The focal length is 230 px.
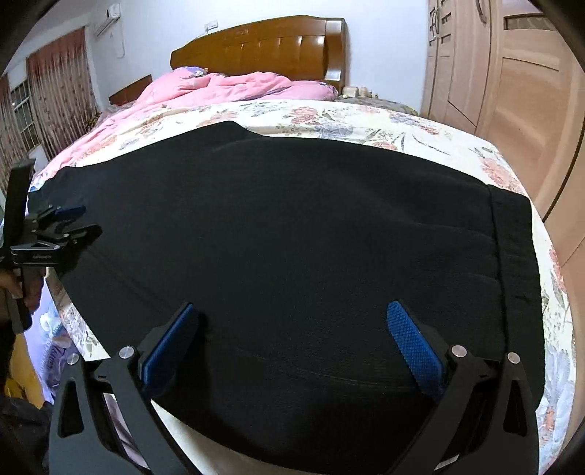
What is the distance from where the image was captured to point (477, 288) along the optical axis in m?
0.11

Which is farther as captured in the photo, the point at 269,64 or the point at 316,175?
the point at 269,64

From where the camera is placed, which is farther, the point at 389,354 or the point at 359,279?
the point at 359,279

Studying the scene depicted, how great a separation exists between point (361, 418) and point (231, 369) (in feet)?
0.23

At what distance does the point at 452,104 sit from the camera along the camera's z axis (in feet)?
1.97

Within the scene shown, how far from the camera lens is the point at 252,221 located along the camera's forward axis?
6.59 inches

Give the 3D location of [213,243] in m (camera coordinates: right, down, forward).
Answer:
(-0.058, 0.000, 0.158)

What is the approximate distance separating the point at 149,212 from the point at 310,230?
16.6cm

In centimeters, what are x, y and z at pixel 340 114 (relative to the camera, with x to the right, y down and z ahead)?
(8.9, -24.2, 37.1)

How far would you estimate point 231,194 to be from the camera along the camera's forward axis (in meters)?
0.19

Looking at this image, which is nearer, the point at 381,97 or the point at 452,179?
the point at 452,179

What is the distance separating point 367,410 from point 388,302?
0.197ft

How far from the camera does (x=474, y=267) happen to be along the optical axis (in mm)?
117

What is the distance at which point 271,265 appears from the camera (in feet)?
0.46

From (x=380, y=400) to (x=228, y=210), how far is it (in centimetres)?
16.9

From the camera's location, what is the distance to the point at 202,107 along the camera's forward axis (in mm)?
541

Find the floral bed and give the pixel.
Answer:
[366, 121]

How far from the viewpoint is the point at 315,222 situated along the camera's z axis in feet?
0.52
